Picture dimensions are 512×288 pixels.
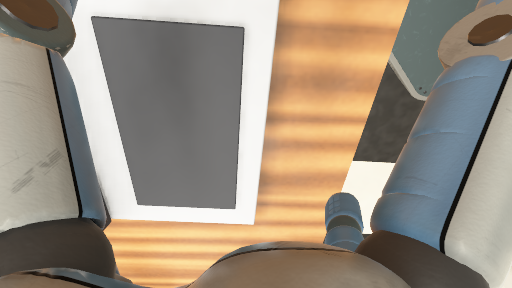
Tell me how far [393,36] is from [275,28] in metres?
0.095

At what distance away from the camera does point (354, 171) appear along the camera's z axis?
136.3 cm

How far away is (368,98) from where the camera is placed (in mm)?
280

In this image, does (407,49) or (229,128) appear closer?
(229,128)

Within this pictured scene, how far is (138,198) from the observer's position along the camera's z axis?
1.099ft

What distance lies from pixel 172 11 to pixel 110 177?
0.606ft

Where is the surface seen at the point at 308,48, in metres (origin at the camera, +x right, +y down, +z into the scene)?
(0.042, -0.076, 0.250)

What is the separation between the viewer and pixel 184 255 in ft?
1.432

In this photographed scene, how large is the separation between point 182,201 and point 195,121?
108mm

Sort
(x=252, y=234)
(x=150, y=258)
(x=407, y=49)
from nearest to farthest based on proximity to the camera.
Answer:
(x=252, y=234), (x=150, y=258), (x=407, y=49)

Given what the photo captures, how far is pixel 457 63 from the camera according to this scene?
0.066 m

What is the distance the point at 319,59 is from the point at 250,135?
89 millimetres

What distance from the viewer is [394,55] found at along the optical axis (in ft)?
2.562

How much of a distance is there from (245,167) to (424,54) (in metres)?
0.680

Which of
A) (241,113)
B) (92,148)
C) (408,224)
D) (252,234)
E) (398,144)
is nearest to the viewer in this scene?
(408,224)

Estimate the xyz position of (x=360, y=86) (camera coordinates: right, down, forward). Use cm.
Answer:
(9.0, -5.0, 27.2)

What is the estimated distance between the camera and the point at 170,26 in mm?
221

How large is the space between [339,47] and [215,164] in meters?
0.153

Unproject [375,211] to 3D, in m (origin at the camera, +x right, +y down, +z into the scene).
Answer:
(0.023, 0.013, 0.060)

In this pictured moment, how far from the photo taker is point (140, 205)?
34.7 cm

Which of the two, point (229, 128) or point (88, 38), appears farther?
point (229, 128)

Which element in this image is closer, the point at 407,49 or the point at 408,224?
the point at 408,224

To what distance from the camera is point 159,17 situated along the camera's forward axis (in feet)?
0.723
